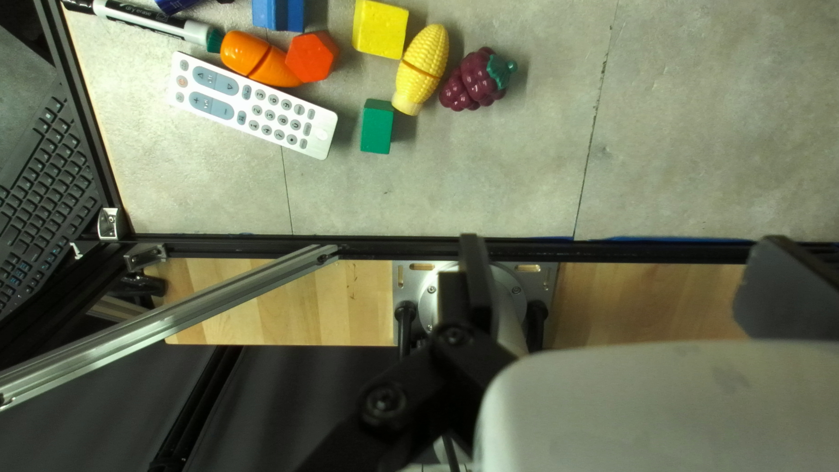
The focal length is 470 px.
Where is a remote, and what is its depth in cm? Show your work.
Pixel: (214, 91)
Edge pixels: (169, 76), (332, 139)
Span in the image = √((332 - 169)² + (139 - 76)²) = 175 px
True span ≈ 15.1 cm
Depth = focal length · true span / span in the image = 470 · 15.1 / 175 = 40.6 cm
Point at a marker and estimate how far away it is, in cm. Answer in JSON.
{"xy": [143, 21], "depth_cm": 39.3}
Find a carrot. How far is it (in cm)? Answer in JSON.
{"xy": [253, 59], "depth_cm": 39.5}
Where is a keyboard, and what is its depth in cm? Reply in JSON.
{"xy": [44, 201], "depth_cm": 63.1}
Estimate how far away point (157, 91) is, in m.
0.437
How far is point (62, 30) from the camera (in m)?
0.408
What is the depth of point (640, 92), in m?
0.438
